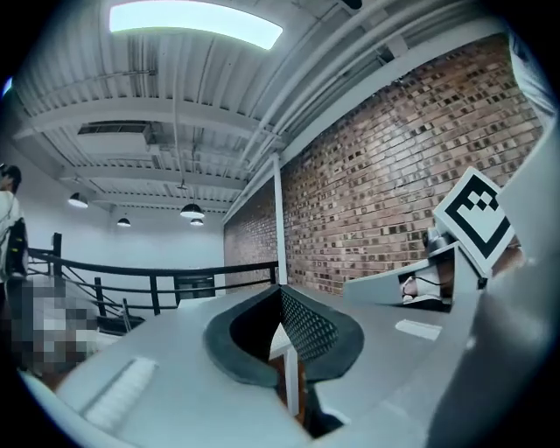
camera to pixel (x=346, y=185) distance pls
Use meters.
1.073 m.
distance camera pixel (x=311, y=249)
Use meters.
1.404 m.
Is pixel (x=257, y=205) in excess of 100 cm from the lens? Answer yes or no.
Yes.
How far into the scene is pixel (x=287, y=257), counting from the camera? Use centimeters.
175.9 cm.
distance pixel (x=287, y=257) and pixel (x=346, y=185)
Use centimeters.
117.1 cm.
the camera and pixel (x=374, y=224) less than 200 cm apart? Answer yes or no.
Yes.
